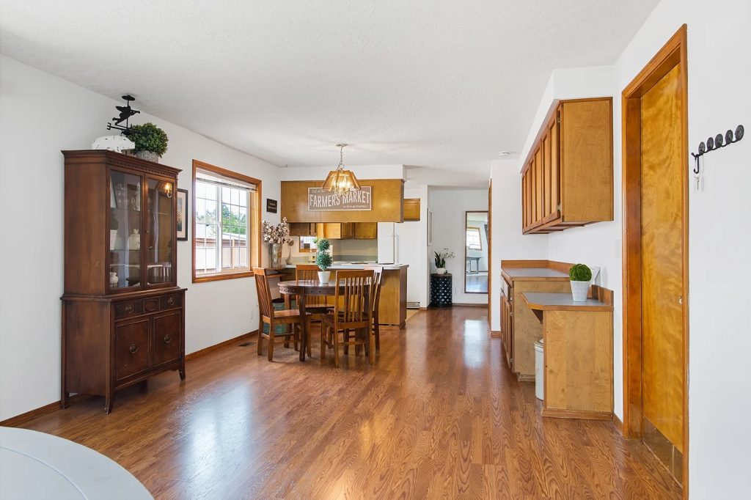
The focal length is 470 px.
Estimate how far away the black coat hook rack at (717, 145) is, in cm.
179.8
